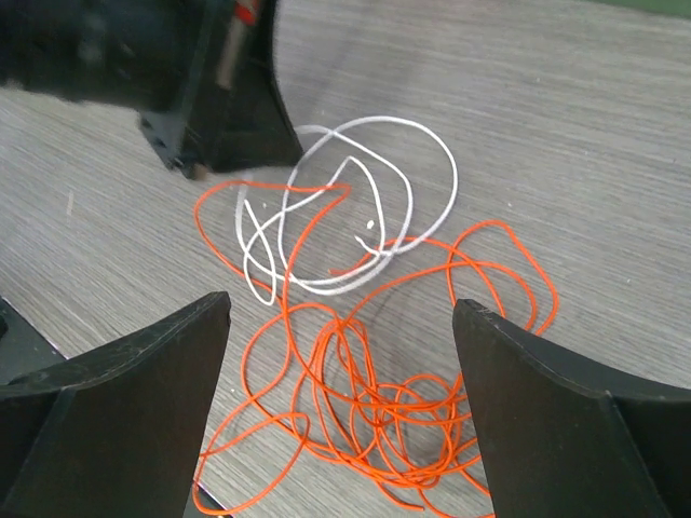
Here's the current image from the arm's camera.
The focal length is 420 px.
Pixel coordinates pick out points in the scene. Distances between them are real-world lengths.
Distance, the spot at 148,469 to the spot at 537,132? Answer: It comes to 9.7 inches.
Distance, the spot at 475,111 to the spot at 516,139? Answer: It comes to 1.3 inches.
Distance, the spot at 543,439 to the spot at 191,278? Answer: It comes to 10.4 inches.
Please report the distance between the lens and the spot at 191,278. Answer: 11.8 inches, roughly.
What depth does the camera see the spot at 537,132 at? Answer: That's 9.6 inches.
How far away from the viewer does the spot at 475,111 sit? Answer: It's 10.2 inches away.
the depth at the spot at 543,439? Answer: 3.2 inches or so.
